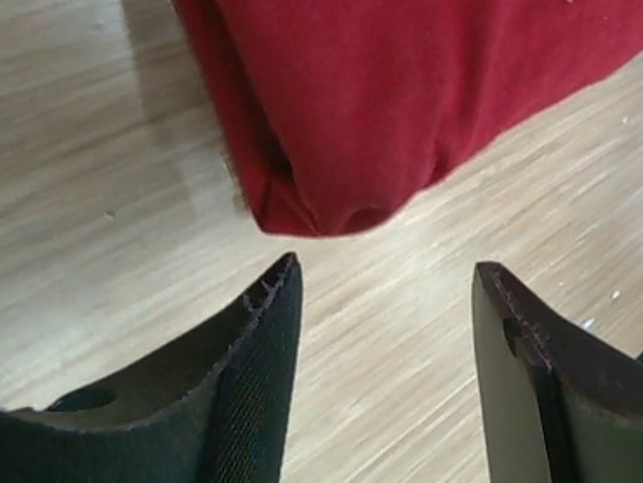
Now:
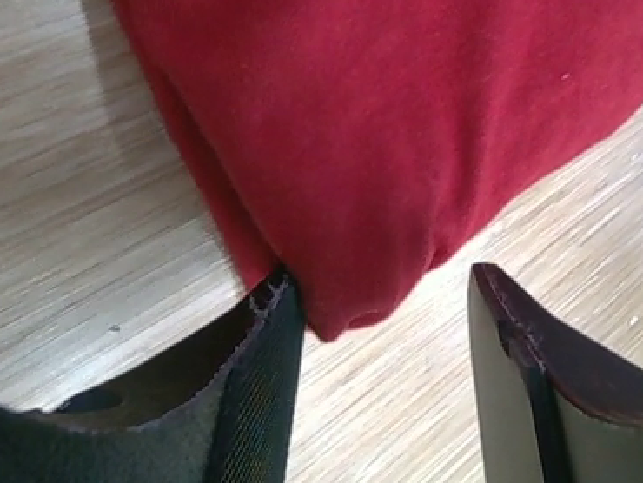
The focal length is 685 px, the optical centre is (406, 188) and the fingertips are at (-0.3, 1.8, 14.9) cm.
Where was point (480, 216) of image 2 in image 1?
[481, 134]
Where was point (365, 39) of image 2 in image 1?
out of view
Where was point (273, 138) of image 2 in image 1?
[284, 5]
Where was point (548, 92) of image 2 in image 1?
[552, 15]
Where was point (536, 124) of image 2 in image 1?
[538, 46]
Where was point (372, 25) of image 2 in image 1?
out of view
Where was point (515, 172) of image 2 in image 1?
[516, 94]
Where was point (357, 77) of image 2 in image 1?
out of view
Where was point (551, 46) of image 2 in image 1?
out of view
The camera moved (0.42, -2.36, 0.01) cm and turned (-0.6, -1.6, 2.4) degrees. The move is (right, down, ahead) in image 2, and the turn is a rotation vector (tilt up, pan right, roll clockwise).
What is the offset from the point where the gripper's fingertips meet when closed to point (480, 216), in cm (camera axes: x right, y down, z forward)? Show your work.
Match in image 1: (481, 134)
Lens distortion: small
Without the rotation = (481, 134) rotated by (0.6, 1.6, -2.4) degrees = (498, 123)
Shift in y = 123 − 216 = -93 px
Pixels from centre = 123 − 188 = -65 px
Depth = (focal length × move down − pixels from centre × move ahead) / shift = (685 × (-2.36) − (-65) × 0.01) / (-93) = (-1616.6 − (-0.65)) / (-93) = -1615.95 / (-93) = 17.4 cm
Right of the camera = (x − centre x) × depth / focal length = (480 − 406) × 17.4 / 685 = 1.9 cm
Down from the camera = (y − centre y) × depth / focal length = (216 − 188) × 17.4 / 685 = 0.7 cm
Offset = (right, down, depth) − fingertips = (1.9, 0.7, 17.4) − (-0.3, 1.8, 14.9) = (2.2, -1.1, 2.5) cm
Would the fingertips close on that exact spot? no
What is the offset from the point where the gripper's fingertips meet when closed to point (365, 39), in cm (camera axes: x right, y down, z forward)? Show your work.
Match in image 1: out of view, so can't triangulate
Depth by eye ≈ 13.7 cm
Right of the camera = (x − centre x) × depth / focal length = (365 − 406) × 13.7 / 685 = -0.8 cm
Down from the camera = (y − centre y) × depth / focal length = (39 − 188) × 13.7 / 685 = -3.0 cm
Offset = (right, down, depth) − fingertips = (-0.8, -3.0, 13.7) − (-0.3, 1.8, 14.9) = (-0.5, -4.8, -1.2) cm
Would the fingertips close on that exact spot? no
